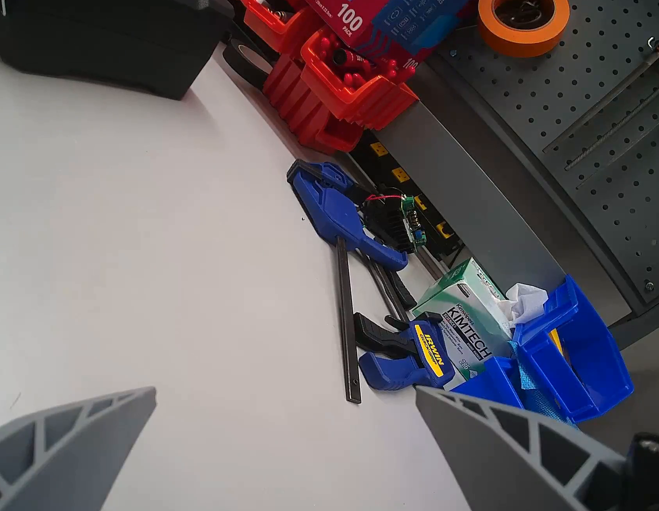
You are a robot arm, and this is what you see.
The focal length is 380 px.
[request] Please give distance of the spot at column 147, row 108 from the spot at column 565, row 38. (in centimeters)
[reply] Around 53.5 cm
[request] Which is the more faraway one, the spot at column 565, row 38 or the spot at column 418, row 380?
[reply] The spot at column 565, row 38
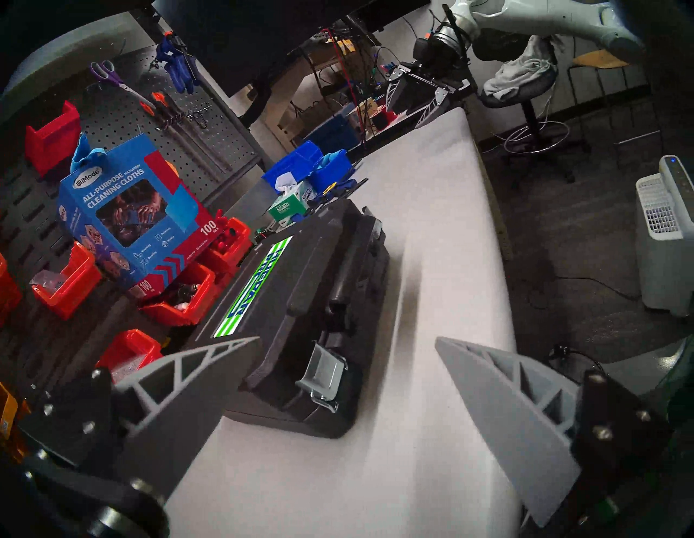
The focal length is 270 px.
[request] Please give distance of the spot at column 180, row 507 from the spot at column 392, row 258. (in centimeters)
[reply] Around 43.9 cm
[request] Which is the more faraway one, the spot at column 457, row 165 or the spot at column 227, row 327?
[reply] The spot at column 457, row 165
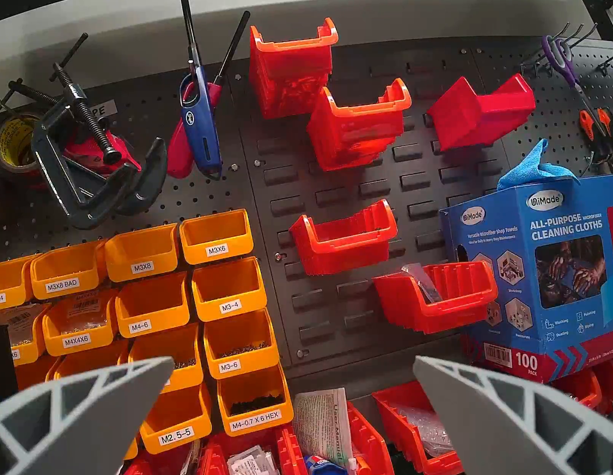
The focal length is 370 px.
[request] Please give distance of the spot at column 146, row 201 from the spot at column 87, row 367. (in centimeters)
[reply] Around 24.2 cm
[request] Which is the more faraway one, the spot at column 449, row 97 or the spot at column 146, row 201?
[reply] The spot at column 449, row 97
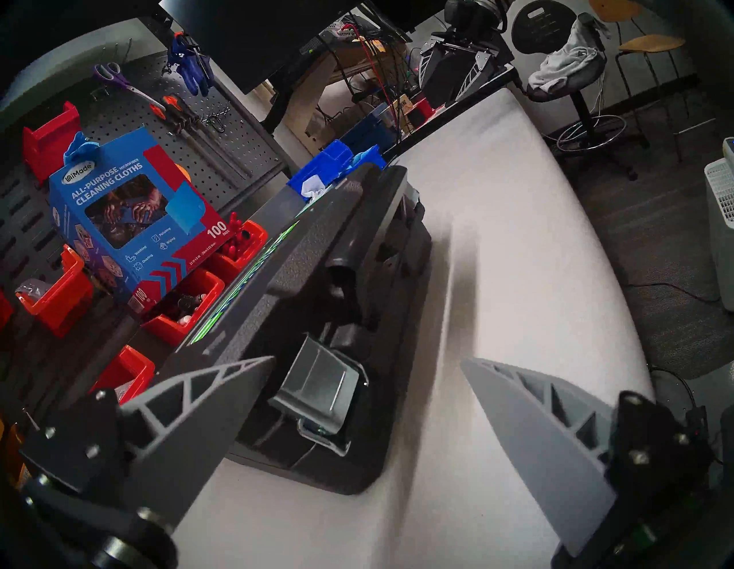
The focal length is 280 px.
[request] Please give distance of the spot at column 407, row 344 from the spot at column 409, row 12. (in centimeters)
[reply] Around 222.9 cm
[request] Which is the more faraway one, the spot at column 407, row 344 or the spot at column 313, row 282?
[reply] The spot at column 407, row 344
